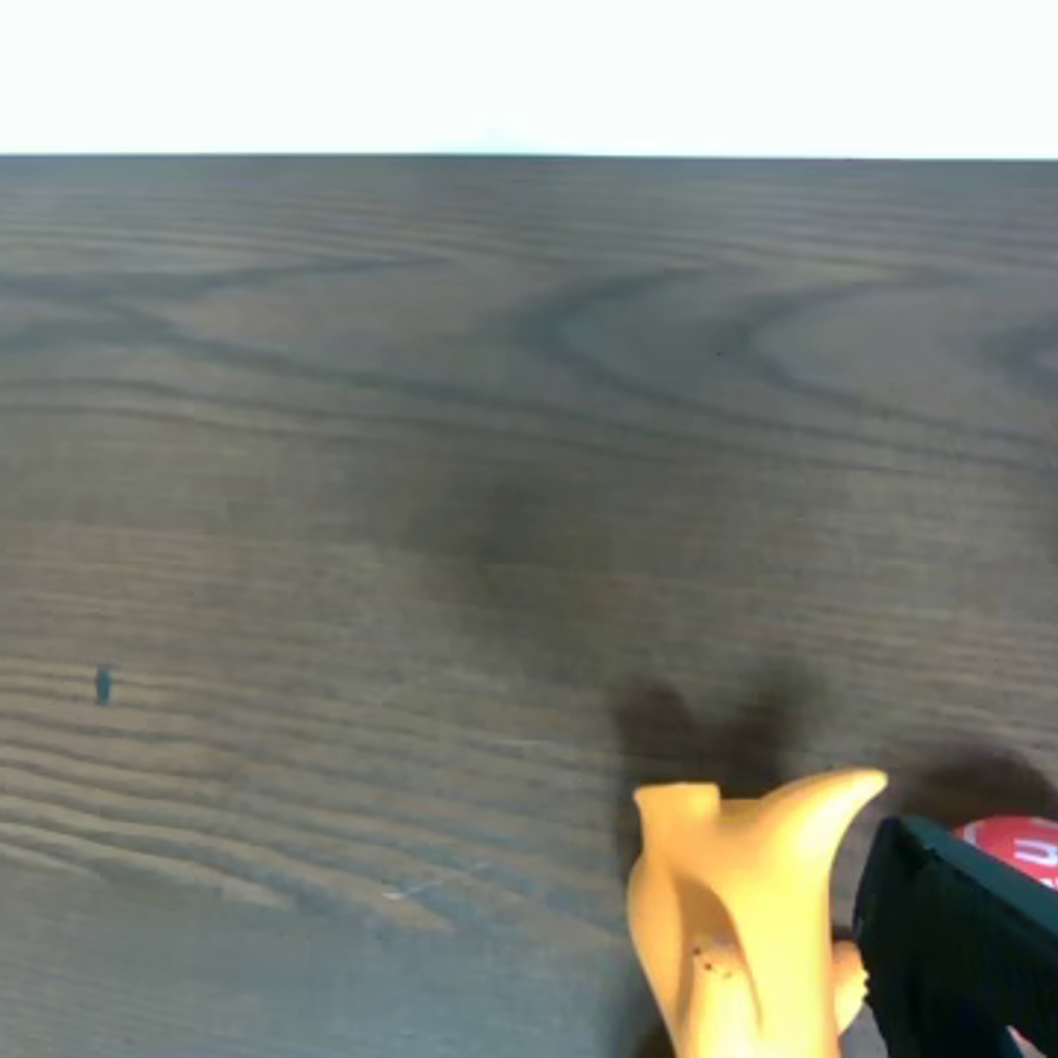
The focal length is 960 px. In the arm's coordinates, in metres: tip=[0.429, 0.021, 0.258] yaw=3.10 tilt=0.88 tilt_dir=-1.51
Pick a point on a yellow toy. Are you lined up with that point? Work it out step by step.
Yellow toy: at (756, 985)
Spot straight below the gripper: (476, 930)
Gap right in the image ≈ 0.078 m
Gap up in the image ≈ -0.016 m
Image right, in the arm's axes = (cos(yaw), sin(yaw)) = (cos(3.10), sin(3.10)) = (-0.999, 0.042)
Image up, in the arm's axes = (-sin(yaw), cos(yaw)) = (-0.042, -0.999)
Move = gap right × image right + gap up × image up = 0.078 × (-0.999, 0.042) + (-0.016) × (-0.042, -0.999) = (-0.077, 0.019) m
New position = tip + move = (0.429, 0.021) + (-0.077, 0.019) = (0.352, 0.040) m
Length of the move = √((-0.077)² + 0.019²) = 0.079 m
Lined up (within 0.02 m)? 0.079 ≥ 0.02, so no
